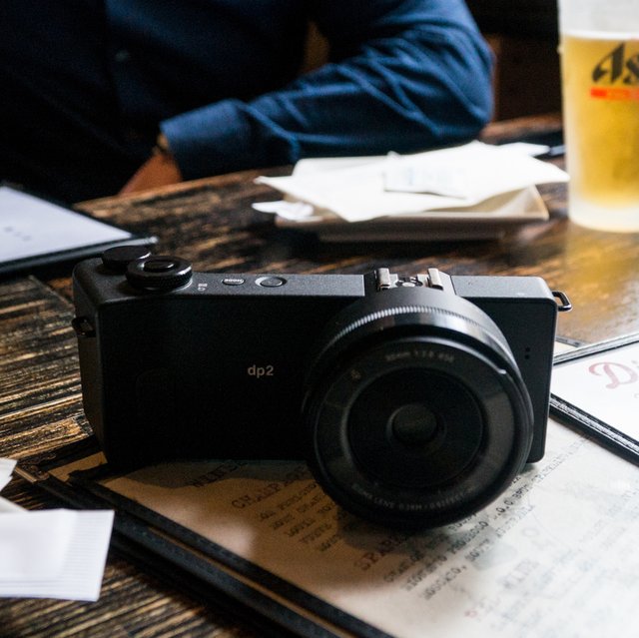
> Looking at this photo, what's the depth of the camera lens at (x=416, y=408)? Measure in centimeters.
Around 44.5 cm
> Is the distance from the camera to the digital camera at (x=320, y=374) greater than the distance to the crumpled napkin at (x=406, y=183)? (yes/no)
No
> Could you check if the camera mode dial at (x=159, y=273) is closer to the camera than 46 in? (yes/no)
Yes
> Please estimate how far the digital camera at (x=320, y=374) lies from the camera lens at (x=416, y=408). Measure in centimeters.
Around 3.6 cm
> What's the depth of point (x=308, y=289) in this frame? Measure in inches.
Around 18.4 in
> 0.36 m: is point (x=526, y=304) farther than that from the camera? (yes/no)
Yes
